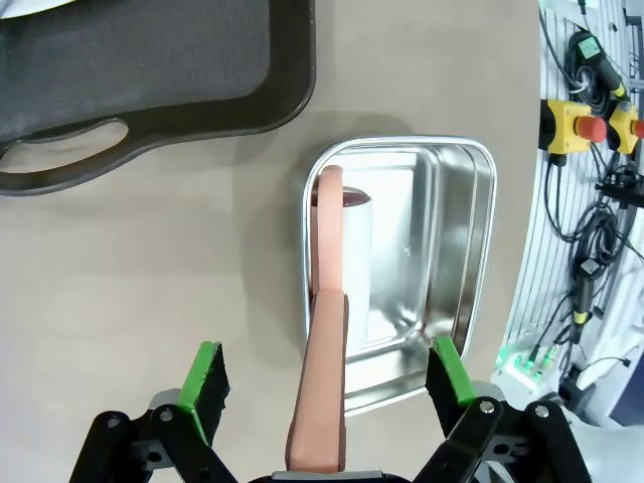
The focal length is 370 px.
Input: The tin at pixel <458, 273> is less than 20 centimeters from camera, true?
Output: No
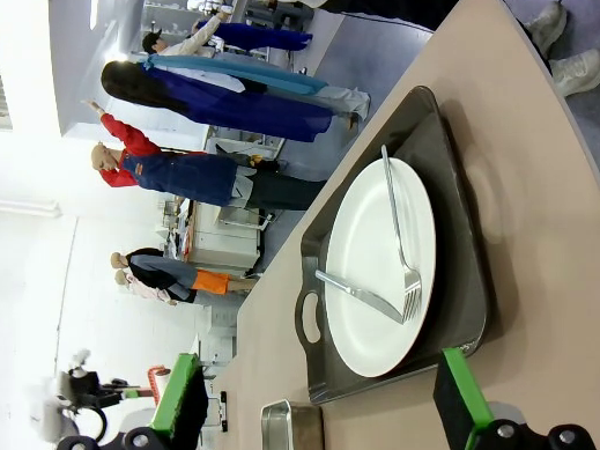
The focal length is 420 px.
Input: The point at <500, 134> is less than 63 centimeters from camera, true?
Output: Yes
